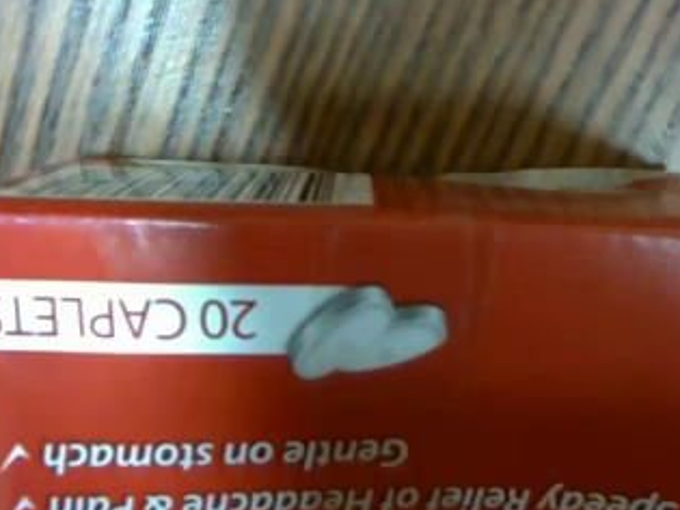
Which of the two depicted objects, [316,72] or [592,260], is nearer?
[592,260]

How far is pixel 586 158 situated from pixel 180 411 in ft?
0.181

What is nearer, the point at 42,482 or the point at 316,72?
the point at 42,482

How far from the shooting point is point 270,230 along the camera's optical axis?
5.2cm

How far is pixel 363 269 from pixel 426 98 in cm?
3.5

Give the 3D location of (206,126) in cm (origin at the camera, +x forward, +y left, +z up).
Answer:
(8.2, 1.5, 1.5)

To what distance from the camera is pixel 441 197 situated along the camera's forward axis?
61 mm

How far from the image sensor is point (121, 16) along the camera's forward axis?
79 millimetres

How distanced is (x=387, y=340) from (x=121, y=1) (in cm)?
5.0

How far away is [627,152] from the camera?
0.270 feet

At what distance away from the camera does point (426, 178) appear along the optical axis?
0.079m

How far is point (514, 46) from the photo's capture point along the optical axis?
79mm

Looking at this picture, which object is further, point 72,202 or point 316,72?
point 316,72

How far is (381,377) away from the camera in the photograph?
5.5 cm

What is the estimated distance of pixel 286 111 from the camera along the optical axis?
8.1 cm

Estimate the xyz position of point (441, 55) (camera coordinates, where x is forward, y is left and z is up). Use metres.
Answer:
(0.080, -0.012, 0.023)

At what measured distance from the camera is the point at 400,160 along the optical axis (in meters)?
0.083

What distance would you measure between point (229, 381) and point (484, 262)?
0.022 metres

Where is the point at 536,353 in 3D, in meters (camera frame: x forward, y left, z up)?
(0.055, -0.016, -0.008)

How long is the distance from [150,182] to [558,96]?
1.86 inches

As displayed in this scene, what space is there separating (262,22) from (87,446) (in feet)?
0.159
